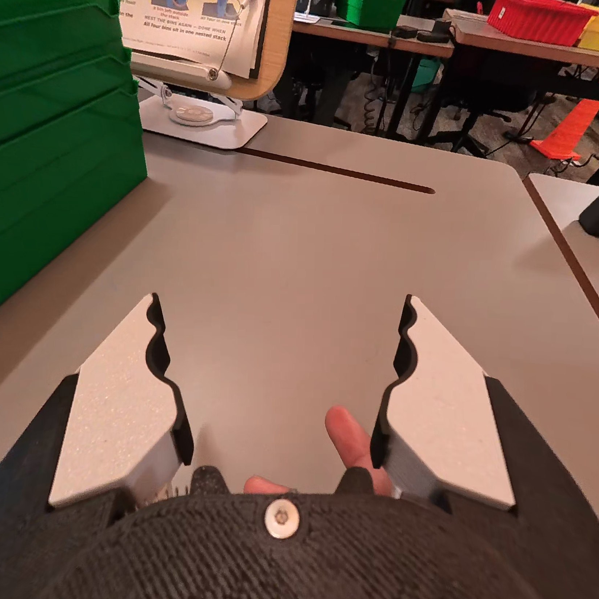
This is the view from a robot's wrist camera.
[request] I'd like the distance from the camera to the white stand at <204, 128>.
[reply] 19.6 inches
[request] Which one's nearer, the spot at pixel <447, 295> or the spot at pixel <472, 94>?
[reply] The spot at pixel <447, 295>
[request] What's the range from the camera to the instruction board at <197, 11>?
[reply] 13.9 inches
[request] Where along the depth axis is the grey table at <310, 230>, counting from the camera?
[reply] 14.1 inches
[request] the spot at pixel <557, 442> further from lens than the spot at pixel <411, 363>
[reply] Yep
[request] Are the camera and the spot at pixel <496, 30> separated by more than 30 inches?
[reply] Yep
[request] Tell me if the spot at pixel <199, 427> is farther away than the spot at pixel <407, 588>.
[reply] Yep
[request] What's the as-the-crow-flies distance from the instruction board at <197, 11> to the grey table at <310, 230>?
[reply] 11.2 inches
